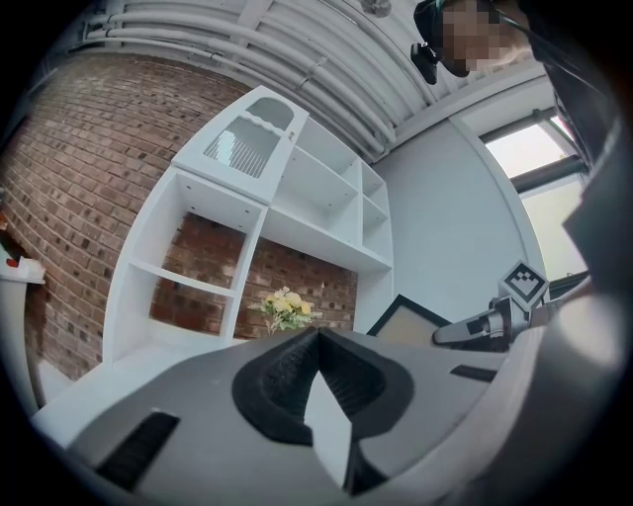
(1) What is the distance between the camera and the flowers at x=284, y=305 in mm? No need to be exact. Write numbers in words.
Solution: Four hundred eighty-seven millimetres
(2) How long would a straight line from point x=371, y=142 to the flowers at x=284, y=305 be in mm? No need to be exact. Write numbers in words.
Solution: One thousand five hundred fifty-three millimetres
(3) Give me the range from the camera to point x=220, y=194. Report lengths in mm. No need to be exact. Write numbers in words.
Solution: Three hundred forty-four millimetres
